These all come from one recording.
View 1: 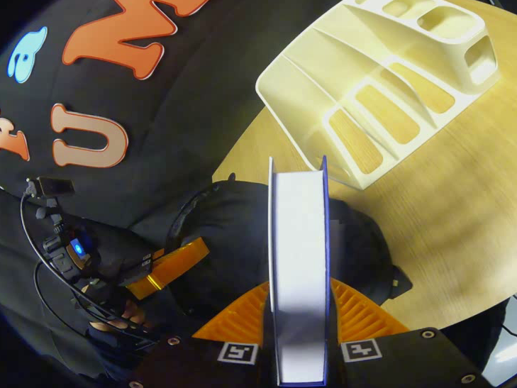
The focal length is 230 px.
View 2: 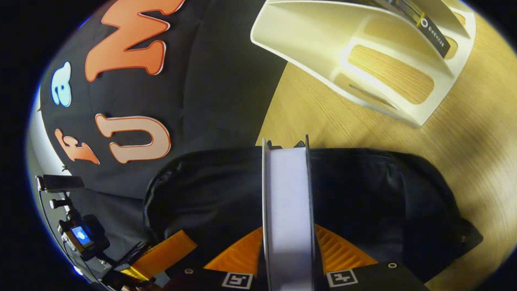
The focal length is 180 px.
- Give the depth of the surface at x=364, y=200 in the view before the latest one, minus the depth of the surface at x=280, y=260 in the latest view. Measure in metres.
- 0.246m
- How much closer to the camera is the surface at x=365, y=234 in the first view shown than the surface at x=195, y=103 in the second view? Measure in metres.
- 0.245m
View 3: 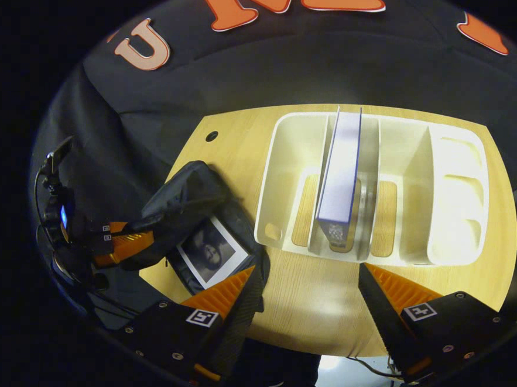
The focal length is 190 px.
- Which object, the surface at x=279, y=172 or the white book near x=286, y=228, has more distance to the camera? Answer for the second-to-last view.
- the surface at x=279, y=172
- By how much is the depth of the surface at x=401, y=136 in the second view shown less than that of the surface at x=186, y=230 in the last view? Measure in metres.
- 0.242m
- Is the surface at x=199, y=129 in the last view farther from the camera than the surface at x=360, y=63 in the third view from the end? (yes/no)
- yes
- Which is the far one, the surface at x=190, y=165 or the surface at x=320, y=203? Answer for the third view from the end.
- the surface at x=190, y=165
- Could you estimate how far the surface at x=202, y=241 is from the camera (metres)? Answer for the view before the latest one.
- about 0.149m
